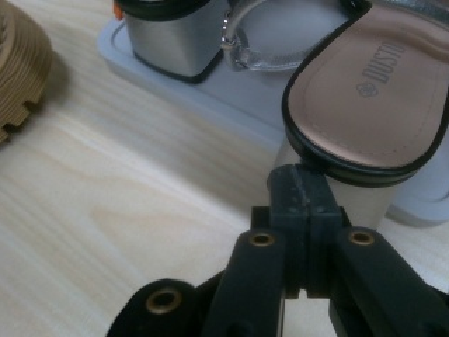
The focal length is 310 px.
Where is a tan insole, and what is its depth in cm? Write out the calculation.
Location: (368, 91)
Edges: (314, 59), (441, 115)
Size in the image = √((441 − 314)² + (115 − 59)²) = 139 px
True size ≈ 4.6 cm
Distance = focal length × true size / size in the image = 310 × 4.6 / 139 = 10.3 cm
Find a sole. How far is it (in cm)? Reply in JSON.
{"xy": [9, 70], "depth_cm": 16.1}
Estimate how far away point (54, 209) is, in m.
0.165
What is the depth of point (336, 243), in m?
0.071
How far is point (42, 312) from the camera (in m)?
0.146
